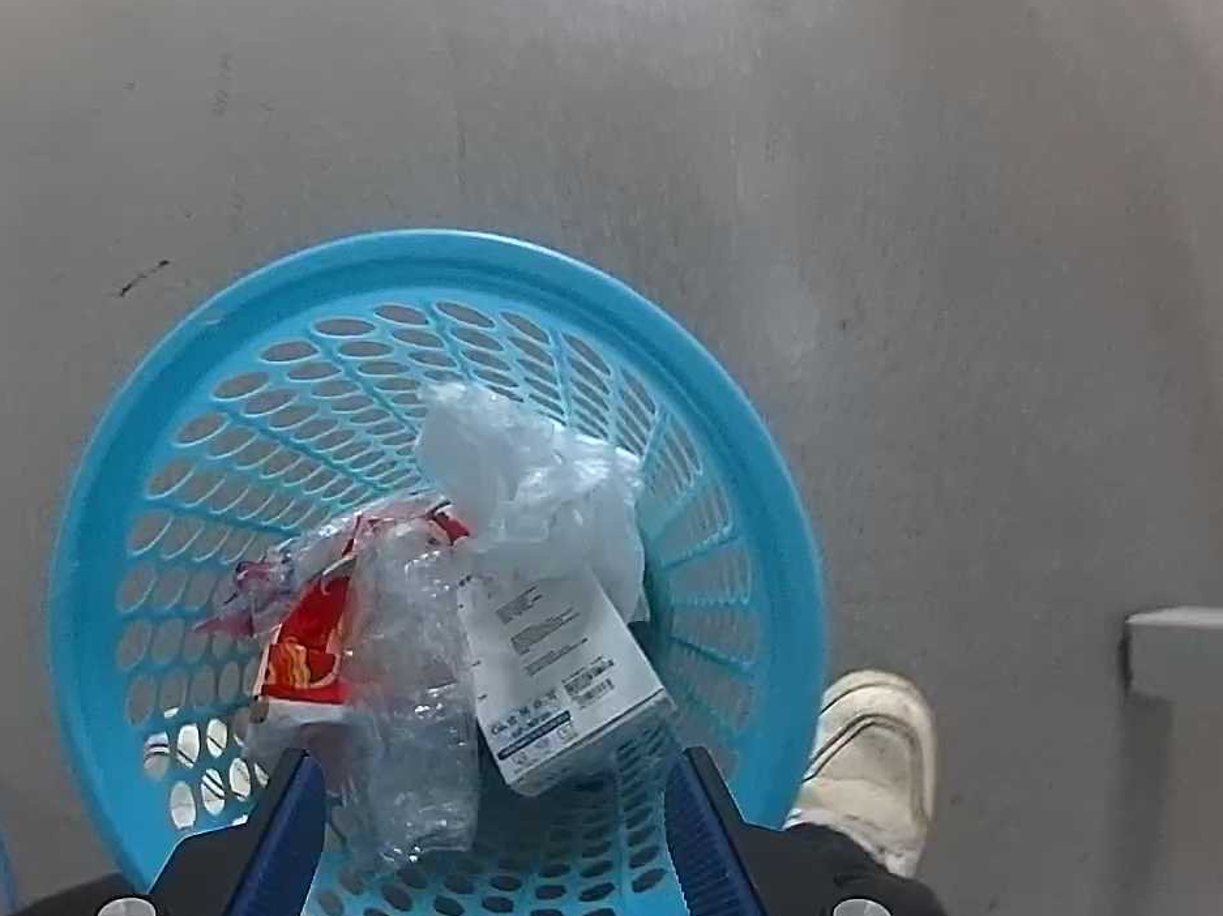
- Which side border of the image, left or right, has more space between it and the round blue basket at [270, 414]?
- Right.
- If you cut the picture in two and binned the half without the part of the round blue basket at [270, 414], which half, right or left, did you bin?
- Right.
